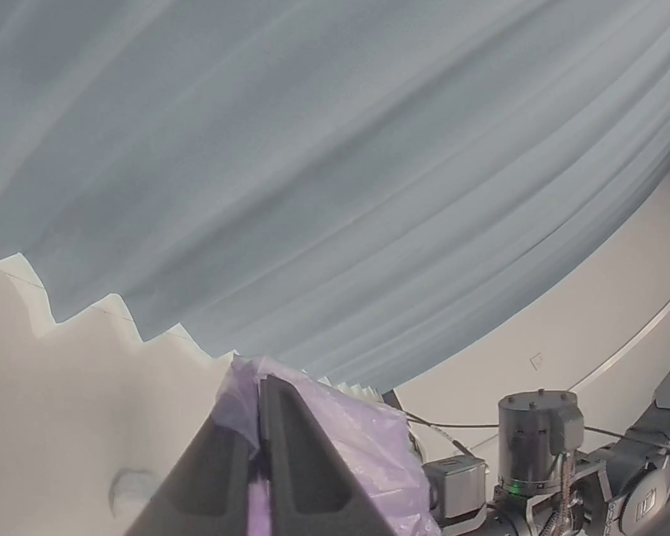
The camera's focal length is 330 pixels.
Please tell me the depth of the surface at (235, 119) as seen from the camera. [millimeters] Roughly 338 mm from the viewpoint.
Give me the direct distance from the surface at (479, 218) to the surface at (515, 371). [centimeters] Roughly 160.8 cm in a straight line.
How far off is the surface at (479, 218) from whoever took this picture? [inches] 30.2 in or so.
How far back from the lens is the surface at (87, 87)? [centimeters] Close to 19.1 cm.
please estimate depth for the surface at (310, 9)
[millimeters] Approximately 307 mm.
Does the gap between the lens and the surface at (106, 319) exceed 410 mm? yes
